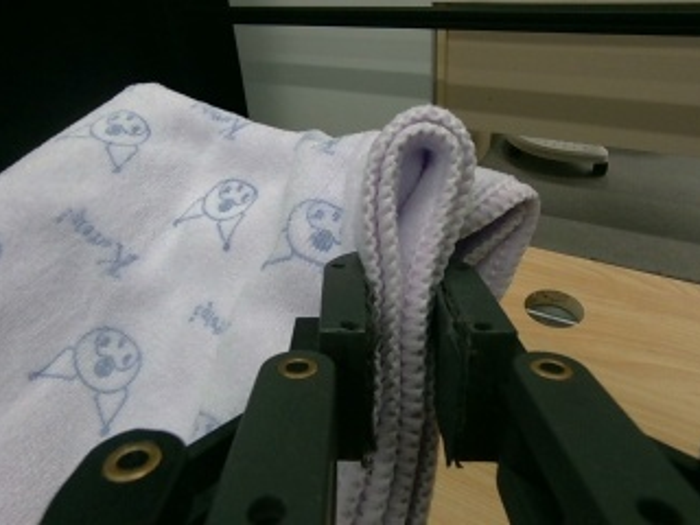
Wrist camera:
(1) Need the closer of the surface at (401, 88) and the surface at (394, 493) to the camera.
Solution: surface at (394, 493)
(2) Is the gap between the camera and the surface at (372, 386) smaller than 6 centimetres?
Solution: Nope
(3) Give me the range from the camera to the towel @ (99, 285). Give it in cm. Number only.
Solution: 12.6
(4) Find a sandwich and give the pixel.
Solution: Sandwich not visible
